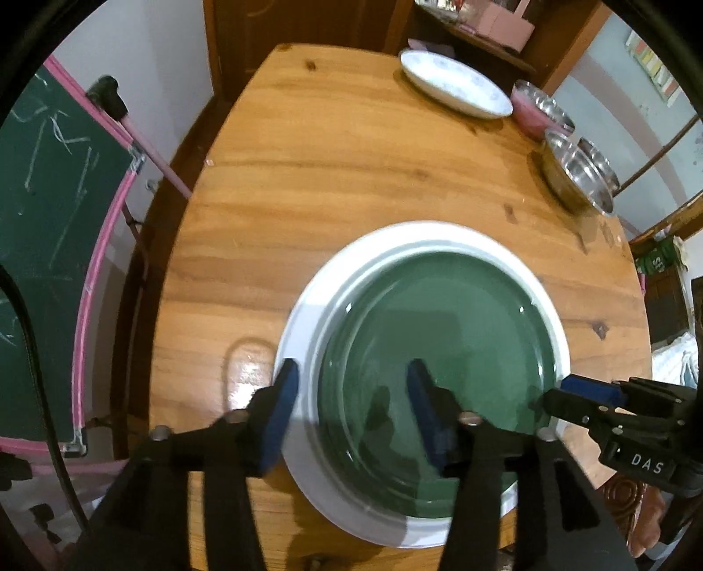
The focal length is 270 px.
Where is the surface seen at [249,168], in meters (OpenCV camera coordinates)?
(-0.084, -0.108, 0.197)

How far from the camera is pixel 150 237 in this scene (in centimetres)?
80.7

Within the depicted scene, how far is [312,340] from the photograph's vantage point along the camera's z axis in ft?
0.47

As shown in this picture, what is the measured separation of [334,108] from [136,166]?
0.37m

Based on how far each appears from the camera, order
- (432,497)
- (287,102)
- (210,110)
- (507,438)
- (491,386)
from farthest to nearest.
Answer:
(210,110)
(287,102)
(491,386)
(432,497)
(507,438)

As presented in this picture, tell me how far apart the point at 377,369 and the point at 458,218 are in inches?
5.81

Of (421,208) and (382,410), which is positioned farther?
(421,208)

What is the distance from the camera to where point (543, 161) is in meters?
0.25

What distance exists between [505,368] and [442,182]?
0.558 feet

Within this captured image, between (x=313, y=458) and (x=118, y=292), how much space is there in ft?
3.00

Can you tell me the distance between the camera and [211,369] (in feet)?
0.48

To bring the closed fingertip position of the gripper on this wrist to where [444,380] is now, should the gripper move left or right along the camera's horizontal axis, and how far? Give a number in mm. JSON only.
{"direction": "right", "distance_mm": 60}

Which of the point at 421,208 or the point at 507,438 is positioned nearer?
the point at 507,438

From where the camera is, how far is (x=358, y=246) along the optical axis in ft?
0.54

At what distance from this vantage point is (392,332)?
0.530 ft

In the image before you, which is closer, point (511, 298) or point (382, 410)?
point (382, 410)

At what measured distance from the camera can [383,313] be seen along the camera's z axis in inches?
6.42

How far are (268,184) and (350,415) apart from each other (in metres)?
0.18

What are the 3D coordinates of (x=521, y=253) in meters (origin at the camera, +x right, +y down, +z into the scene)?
(0.162, -0.042, 0.216)

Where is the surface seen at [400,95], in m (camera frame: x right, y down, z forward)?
(0.064, -0.257, 0.268)

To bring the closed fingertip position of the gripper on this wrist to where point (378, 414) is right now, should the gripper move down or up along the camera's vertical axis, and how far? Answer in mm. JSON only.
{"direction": "down", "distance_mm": 33}

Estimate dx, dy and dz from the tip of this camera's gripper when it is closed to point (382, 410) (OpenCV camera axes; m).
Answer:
(0.020, 0.031, 0.017)

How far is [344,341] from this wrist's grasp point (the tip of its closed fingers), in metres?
0.02

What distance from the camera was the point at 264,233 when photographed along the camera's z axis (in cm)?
18.1

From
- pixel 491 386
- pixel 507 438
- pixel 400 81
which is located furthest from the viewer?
pixel 400 81

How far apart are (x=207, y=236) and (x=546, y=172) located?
387 millimetres

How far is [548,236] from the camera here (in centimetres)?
23.4
